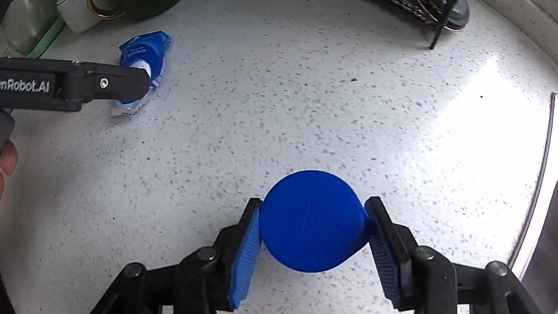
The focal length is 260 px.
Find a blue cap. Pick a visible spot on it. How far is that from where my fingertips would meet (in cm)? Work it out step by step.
Where the fingertips would meet: at (317, 204), depth ≈ 12.9 cm
Blue cap: at (311, 225), depth ≈ 9.9 cm
Ahead = object depth - fingertip depth = 9.9 - 12.9 = -3.0 cm
Right of the fingertips ≈ -0.3 cm
Down from the fingertips ≈ 0.1 cm
Straight-line distance = √(ahead² + right² + down²) = √((-3.0)² + (-0.3)² + 0.1²) = 3.0 cm
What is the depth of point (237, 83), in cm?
18.1
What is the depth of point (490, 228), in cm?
14.4
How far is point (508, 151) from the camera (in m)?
0.164
